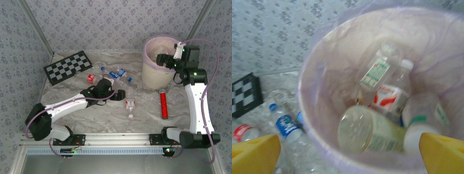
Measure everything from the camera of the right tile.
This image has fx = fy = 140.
For this image, determine the depth of point (339, 58). Tell me briefly. -> The camera sees point (339, 58) at a depth of 28.4 centimetres.
For this image, determine the depth of the bin near (331, 79). Tell me briefly. -> The camera sees the bin near (331, 79) at a depth of 28.6 centimetres.
For this image, determine the depth of point (401, 75). Tell me briefly. -> The camera sees point (401, 75) at a depth of 29.9 centimetres.
For this image, determine the depth of point (325, 45). Tell me briefly. -> The camera sees point (325, 45) at a depth of 25.4 centimetres.
For this image, determine the depth of point (259, 87). Tell me briefly. -> The camera sees point (259, 87) at a depth of 65.5 centimetres.
For this image, determine the depth of point (247, 152). Tell me briefly. -> The camera sees point (247, 152) at a depth of 6.7 centimetres.
